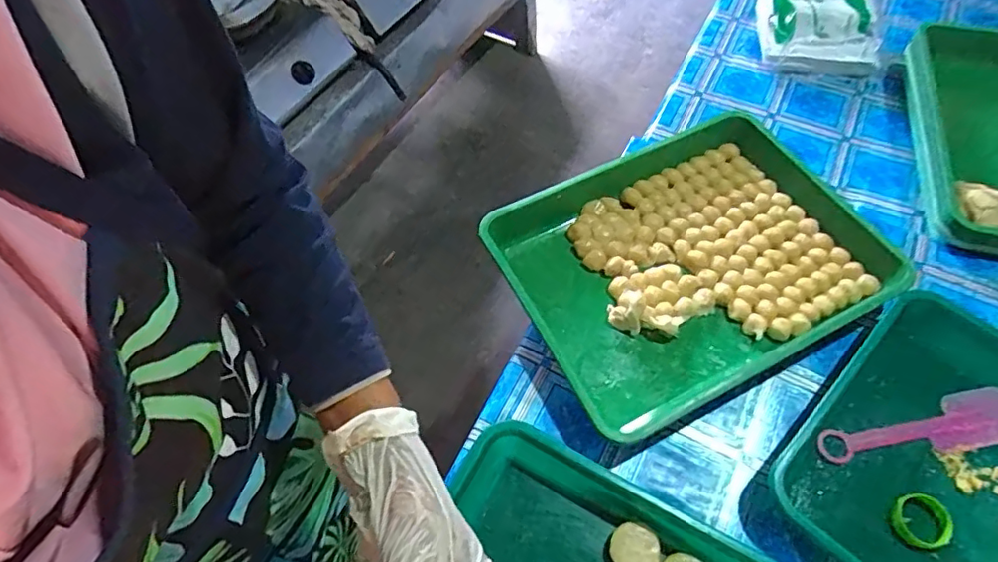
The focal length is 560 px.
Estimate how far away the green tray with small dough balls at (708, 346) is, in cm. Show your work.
Opposite edges: (546, 344), (828, 185)
Real span parallel to the image plane: about 34.4 cm
Apparent span = sqrt((828 - 546)^2 + (344 - 185)^2) = 324 px
Depth = focal length * real span / apparent span = 560 * 34.4 / 324 = 59.5 cm
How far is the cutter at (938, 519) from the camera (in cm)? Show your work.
Opposite edges: (889, 521), (953, 521)
Real span parallel to the image plane: about 5.4 cm
Apparent span = 953 - 889 = 64 px
Depth = focal length * real span / apparent span = 560 * 5.4 / 64 = 47.2 cm
